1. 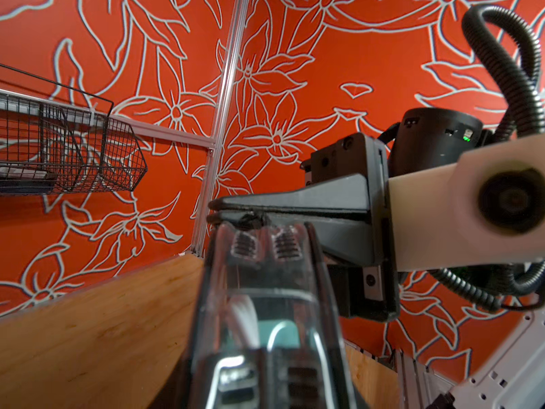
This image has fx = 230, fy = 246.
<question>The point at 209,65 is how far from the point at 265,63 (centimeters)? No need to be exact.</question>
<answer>19</answer>
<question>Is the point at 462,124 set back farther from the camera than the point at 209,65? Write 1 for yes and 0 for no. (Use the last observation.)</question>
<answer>0</answer>
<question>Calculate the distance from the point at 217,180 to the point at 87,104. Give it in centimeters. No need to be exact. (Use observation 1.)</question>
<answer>46</answer>
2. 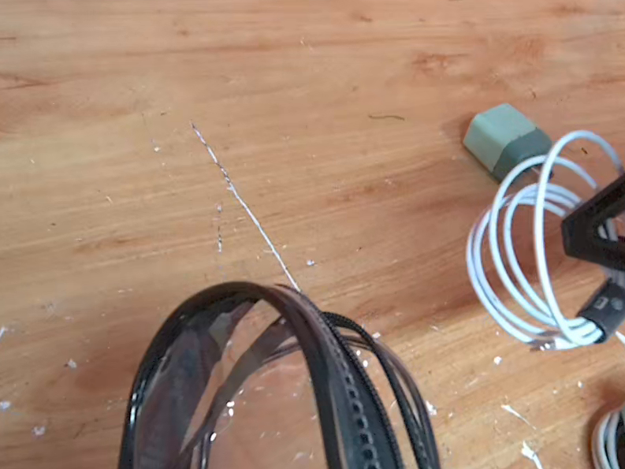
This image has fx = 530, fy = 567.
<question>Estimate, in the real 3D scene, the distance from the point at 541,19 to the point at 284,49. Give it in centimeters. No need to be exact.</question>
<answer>28</answer>
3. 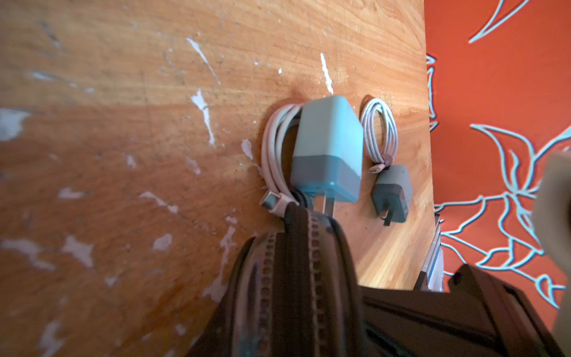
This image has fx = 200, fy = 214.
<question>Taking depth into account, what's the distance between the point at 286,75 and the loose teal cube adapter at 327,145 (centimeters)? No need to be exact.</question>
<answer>5</answer>
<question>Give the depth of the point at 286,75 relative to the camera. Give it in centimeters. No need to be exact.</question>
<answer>12</answer>
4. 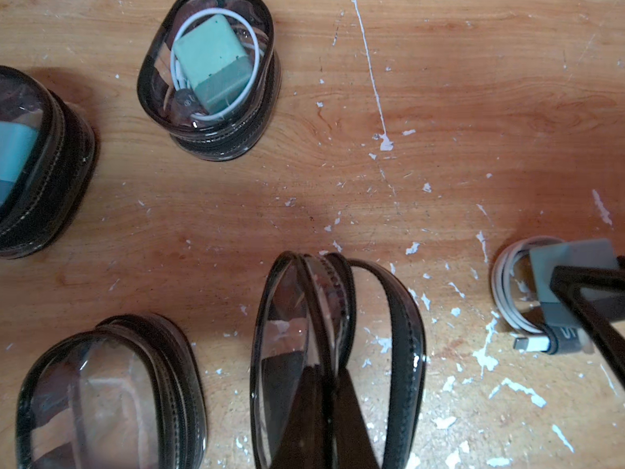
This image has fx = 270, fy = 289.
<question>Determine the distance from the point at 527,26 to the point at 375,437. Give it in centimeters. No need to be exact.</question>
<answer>33</answer>
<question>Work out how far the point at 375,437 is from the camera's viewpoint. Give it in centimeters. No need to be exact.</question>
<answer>17</answer>
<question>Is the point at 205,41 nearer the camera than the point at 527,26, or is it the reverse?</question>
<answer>point at 205,41</answer>
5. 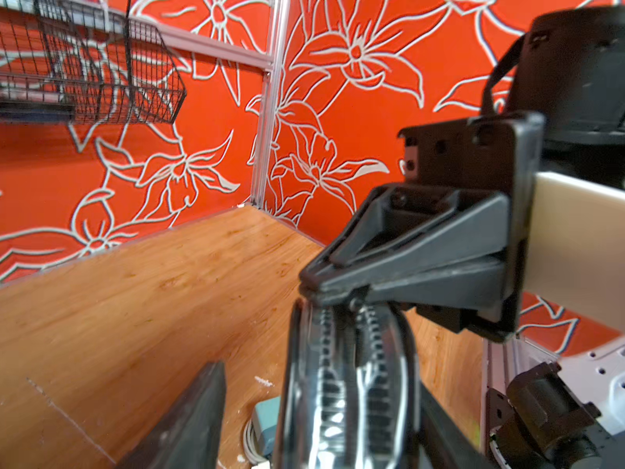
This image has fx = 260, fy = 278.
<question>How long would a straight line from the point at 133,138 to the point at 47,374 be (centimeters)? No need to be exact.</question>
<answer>40</answer>
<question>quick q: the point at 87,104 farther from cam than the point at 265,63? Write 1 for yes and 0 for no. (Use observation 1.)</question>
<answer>0</answer>
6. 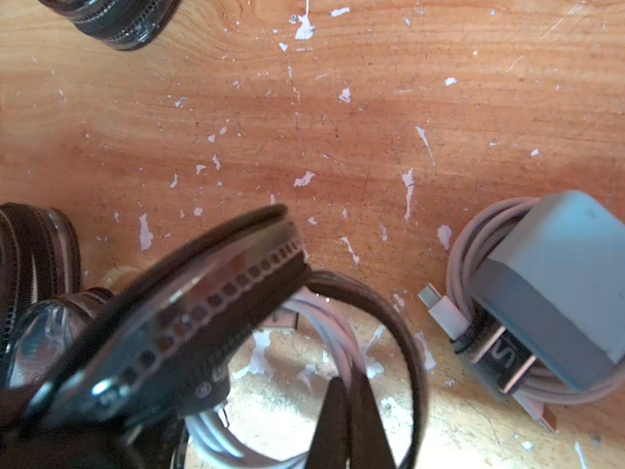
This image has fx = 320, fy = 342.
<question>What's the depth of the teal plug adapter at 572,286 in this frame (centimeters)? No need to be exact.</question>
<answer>9</answer>
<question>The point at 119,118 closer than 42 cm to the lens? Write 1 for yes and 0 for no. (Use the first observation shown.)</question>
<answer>0</answer>
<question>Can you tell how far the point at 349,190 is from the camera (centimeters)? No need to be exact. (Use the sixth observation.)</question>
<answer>15</answer>
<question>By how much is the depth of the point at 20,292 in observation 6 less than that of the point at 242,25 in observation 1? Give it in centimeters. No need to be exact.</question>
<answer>58</answer>
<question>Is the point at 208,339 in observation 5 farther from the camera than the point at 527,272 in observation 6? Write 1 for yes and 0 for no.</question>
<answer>1</answer>
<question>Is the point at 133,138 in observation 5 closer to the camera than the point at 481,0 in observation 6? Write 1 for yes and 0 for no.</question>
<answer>0</answer>
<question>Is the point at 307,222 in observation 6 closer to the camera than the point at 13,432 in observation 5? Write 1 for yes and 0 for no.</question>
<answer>1</answer>
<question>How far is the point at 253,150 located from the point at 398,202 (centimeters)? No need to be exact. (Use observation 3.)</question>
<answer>16</answer>
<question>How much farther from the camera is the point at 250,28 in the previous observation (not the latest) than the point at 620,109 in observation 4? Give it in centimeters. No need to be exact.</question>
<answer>43</answer>
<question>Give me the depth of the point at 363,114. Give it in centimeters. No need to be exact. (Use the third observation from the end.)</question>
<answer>21</answer>
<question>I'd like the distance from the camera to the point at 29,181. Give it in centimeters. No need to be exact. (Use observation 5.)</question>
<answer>42</answer>
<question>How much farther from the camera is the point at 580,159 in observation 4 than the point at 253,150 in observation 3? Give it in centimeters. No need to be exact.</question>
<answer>10</answer>
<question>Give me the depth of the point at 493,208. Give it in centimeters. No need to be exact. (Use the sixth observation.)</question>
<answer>12</answer>
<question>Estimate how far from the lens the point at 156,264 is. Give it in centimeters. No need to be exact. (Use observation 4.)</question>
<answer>19</answer>
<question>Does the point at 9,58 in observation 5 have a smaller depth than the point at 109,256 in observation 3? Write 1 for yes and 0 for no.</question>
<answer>0</answer>
